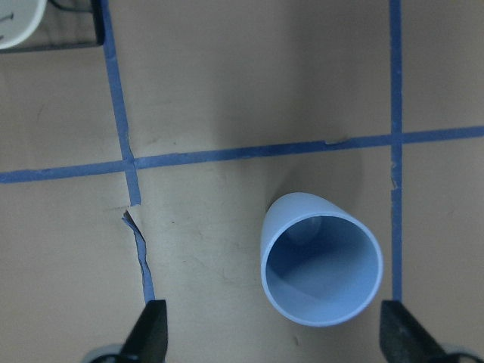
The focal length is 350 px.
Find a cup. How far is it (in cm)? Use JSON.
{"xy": [321, 260], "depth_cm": 29.7}
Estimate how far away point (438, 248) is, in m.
0.338
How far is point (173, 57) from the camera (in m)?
0.294
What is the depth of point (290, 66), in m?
0.299
